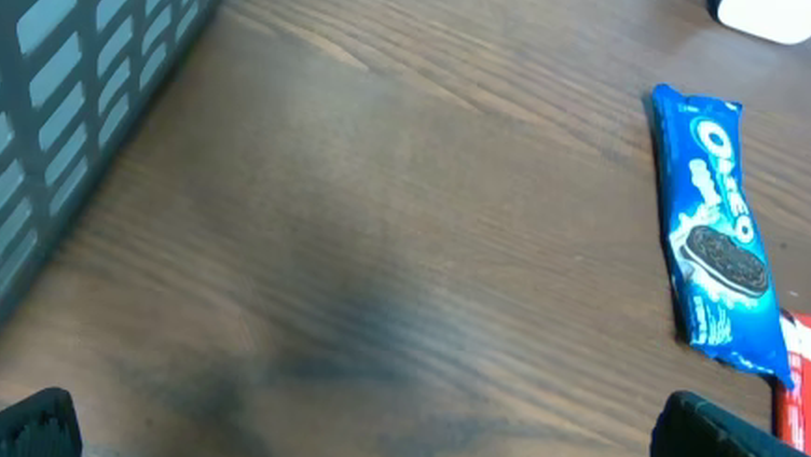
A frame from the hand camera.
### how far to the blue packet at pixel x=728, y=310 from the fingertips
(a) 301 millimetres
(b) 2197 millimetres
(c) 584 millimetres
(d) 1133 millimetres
(a)

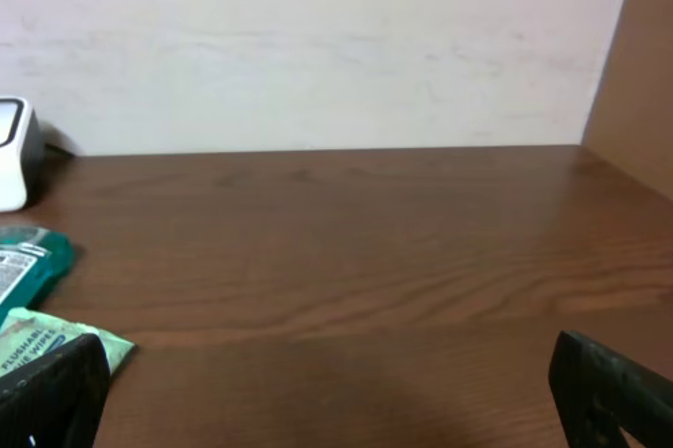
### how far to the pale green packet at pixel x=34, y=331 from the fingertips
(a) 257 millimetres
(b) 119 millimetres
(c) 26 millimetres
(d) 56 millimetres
(a)

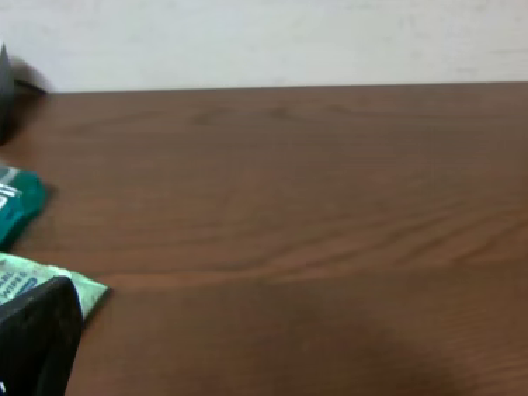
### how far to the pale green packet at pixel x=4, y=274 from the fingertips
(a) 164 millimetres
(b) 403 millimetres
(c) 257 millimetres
(c)

